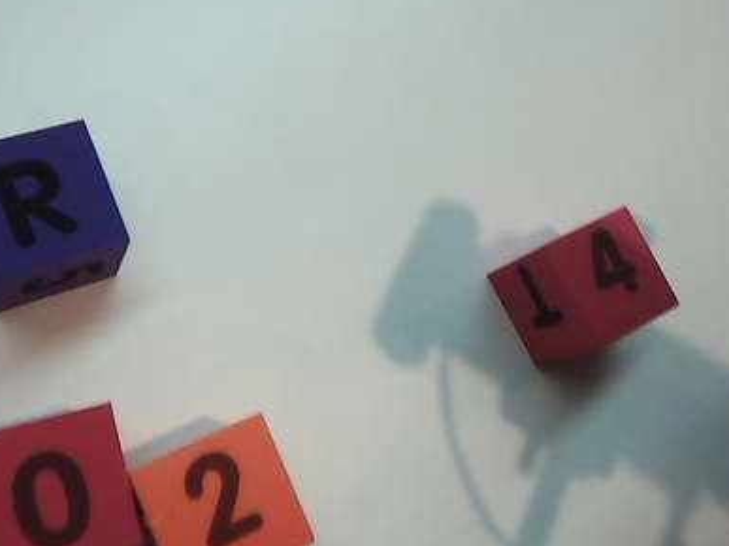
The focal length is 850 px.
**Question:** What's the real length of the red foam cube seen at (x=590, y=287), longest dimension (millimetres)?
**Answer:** 69 millimetres.

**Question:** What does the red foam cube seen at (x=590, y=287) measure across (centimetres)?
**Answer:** 4.9 centimetres.

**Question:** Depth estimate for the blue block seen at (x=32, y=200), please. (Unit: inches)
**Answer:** 11.9 inches.

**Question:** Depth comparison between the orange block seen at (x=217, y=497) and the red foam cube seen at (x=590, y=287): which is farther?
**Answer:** The red foam cube.

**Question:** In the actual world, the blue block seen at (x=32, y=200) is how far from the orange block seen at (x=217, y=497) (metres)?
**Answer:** 0.123 metres.

